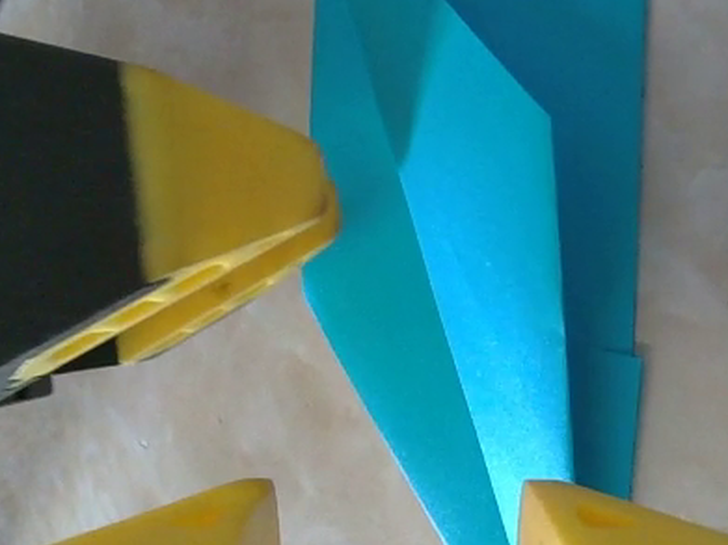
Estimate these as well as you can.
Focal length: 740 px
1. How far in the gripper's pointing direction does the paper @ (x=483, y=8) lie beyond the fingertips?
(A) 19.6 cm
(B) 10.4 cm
B
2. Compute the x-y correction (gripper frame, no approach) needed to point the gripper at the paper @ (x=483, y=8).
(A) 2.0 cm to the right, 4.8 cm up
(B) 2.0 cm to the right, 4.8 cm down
A
